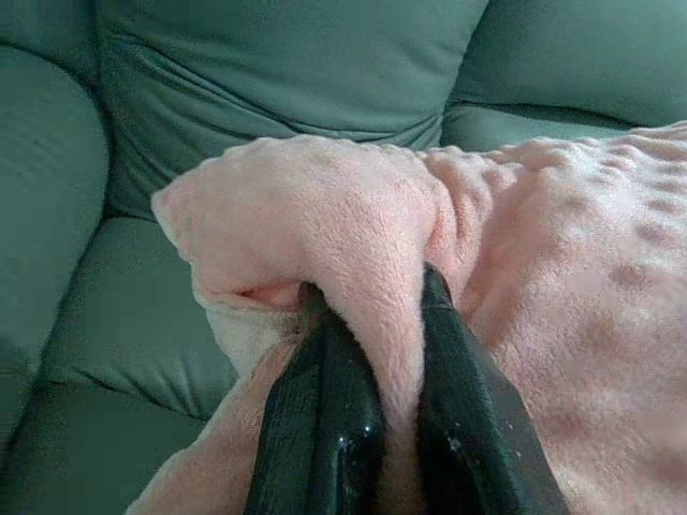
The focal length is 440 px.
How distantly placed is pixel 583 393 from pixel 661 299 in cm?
3.1

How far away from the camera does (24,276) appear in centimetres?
38.8

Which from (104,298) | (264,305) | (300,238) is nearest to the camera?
(300,238)

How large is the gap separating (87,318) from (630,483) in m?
0.510

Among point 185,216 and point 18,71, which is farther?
point 18,71

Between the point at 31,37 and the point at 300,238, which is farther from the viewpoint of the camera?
the point at 31,37

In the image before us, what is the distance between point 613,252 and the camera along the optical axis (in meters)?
0.106

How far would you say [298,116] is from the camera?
1.888 feet

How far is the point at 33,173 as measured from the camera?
1.425 ft

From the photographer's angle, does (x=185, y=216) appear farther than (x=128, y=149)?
No

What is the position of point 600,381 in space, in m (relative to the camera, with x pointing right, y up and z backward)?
(0.047, -0.023, -0.082)

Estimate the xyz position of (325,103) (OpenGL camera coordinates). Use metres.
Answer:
(-0.030, 0.204, -0.577)

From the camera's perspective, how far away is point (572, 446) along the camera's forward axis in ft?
0.246

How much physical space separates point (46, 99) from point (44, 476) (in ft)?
1.326

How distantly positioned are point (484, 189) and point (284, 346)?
0.267ft

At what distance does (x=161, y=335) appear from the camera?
1.556ft

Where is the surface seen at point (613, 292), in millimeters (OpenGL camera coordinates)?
(58, -7, -96)

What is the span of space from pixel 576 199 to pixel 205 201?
10.4 cm

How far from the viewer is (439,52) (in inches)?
24.09

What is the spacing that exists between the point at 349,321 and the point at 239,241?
4.4 centimetres

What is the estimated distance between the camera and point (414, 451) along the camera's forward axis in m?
0.062

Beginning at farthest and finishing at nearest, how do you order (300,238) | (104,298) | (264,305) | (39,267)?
(104,298) > (39,267) > (264,305) > (300,238)

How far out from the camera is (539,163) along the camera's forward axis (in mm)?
153
